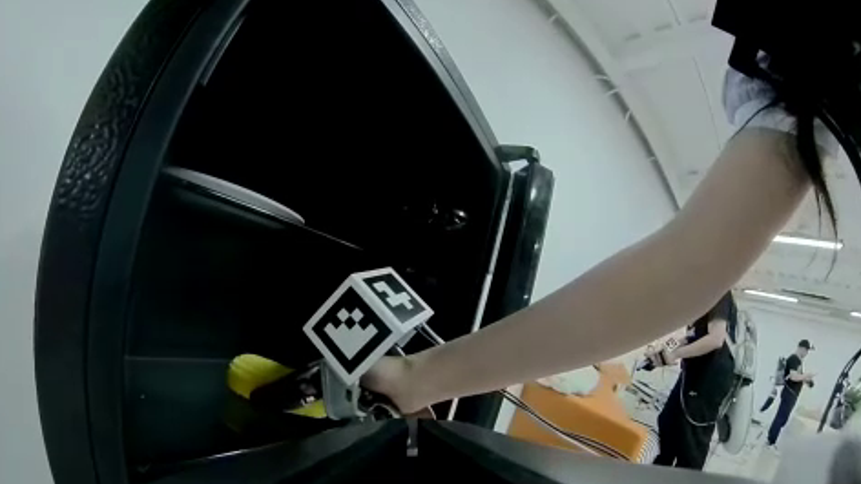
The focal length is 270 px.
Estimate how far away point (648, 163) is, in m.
2.159
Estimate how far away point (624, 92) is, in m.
1.632
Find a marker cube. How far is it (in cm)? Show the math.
Location: (369, 324)
Endpoints: (333, 293), (389, 348)
Size in the image = √((389 - 333)² + (348 - 293)²) = 78 px
Real size ≈ 6.3 cm
Depth = focal length · real size / size in the image = 270 · 6.3 / 78 = 21.8 cm
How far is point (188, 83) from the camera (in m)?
0.076
